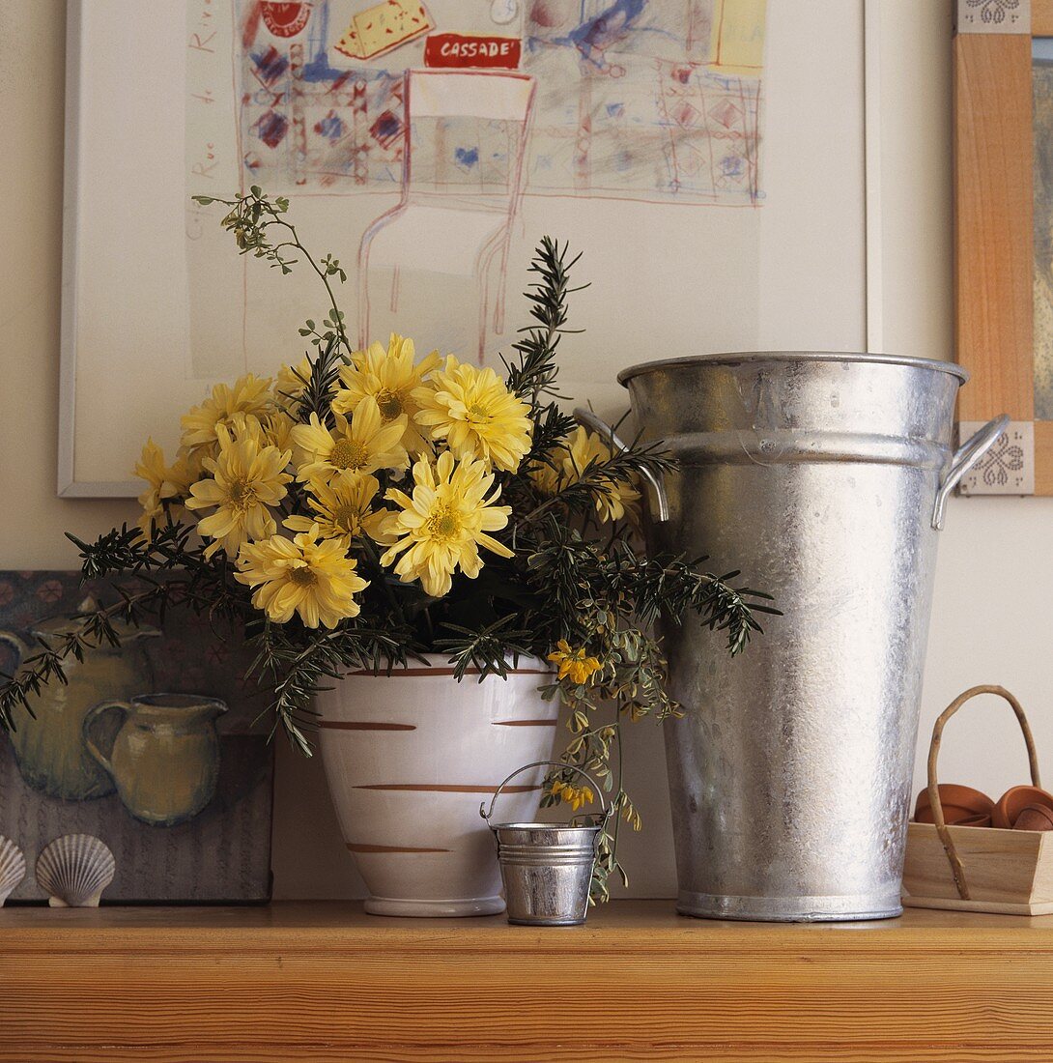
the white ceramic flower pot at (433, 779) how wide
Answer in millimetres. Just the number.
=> 172
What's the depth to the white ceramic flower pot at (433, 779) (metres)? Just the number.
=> 1.153
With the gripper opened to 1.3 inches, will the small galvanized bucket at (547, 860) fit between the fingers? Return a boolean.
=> False
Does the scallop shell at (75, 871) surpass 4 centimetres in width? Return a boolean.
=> True
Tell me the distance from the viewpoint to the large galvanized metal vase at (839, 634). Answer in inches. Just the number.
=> 46.0
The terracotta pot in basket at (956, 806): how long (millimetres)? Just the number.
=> 55
